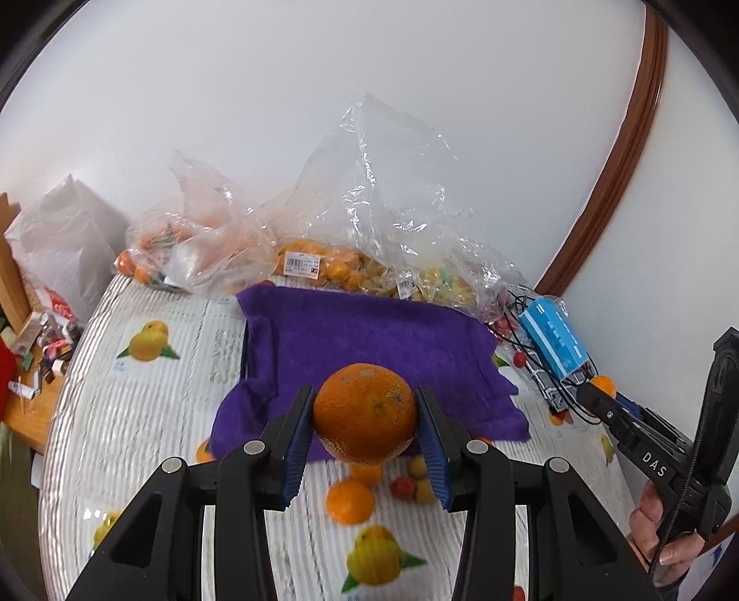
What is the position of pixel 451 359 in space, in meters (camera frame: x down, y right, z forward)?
(0.056, 0.127, 0.403)

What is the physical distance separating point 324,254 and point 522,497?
0.394 meters

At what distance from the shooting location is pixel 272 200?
36.1 centimetres

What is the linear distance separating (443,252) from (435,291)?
91 millimetres

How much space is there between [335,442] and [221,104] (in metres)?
0.472

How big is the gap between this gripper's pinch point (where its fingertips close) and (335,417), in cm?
3.5

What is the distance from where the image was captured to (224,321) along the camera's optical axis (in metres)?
0.330

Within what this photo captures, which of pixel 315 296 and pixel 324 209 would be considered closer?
pixel 324 209

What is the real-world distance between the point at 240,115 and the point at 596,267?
0.827 meters

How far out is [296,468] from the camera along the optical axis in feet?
0.255

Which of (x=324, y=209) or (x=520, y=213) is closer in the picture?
(x=324, y=209)

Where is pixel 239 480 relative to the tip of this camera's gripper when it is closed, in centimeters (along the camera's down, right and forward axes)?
(0.6, -3.2, -7.0)

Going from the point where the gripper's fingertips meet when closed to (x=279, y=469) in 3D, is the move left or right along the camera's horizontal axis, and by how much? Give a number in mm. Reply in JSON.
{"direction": "left", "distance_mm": 23}

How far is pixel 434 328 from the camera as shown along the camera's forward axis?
1.416ft

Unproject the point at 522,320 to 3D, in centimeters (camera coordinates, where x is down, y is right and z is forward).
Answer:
(-0.2, 31.0, 49.9)

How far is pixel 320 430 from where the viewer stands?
0.333ft

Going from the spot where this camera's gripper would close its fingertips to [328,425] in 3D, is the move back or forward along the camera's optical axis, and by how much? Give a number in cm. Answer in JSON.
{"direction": "back", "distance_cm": 3.2}

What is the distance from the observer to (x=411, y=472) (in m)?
0.259

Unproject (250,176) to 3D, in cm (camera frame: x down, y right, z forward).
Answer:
(-23.8, -18.8, 40.0)

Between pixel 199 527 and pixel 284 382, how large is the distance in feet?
0.811

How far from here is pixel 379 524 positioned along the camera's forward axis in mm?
222

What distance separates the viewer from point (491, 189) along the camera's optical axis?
0.483 meters

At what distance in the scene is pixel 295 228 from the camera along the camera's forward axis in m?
0.288

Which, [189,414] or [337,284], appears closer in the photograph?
[189,414]

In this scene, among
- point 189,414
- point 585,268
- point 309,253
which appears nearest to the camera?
point 189,414

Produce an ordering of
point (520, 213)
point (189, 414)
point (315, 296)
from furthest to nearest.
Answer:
point (520, 213), point (315, 296), point (189, 414)

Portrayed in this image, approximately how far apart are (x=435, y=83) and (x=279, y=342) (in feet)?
1.505
